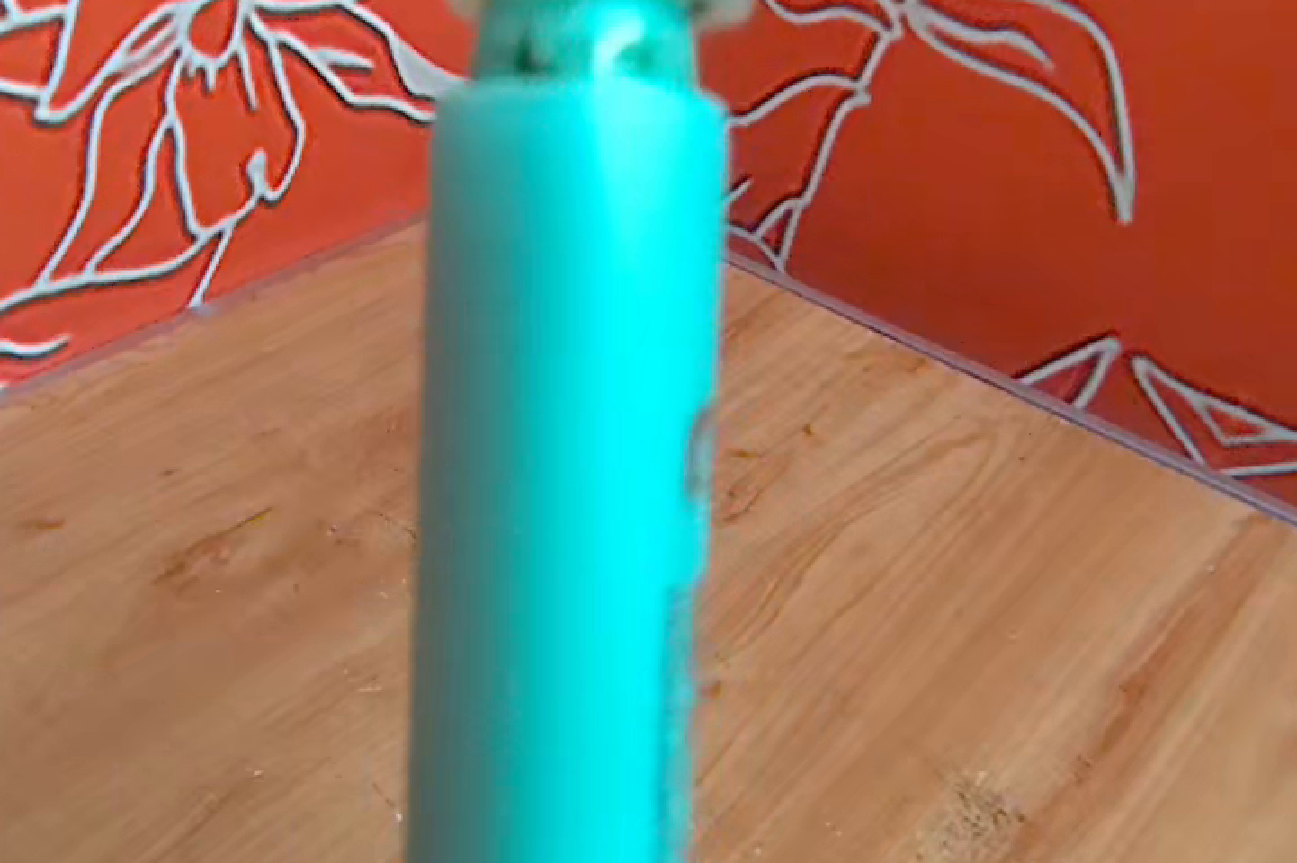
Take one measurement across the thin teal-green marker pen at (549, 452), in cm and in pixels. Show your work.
True span ≈ 1.4 cm
Edge pixels: (424, 447), (709, 460)
Span in the image = sqrt((709 - 424)^2 + (460 - 447)^2) = 285 px
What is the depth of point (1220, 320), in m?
0.611
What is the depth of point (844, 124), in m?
0.718
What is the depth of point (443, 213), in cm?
5.8
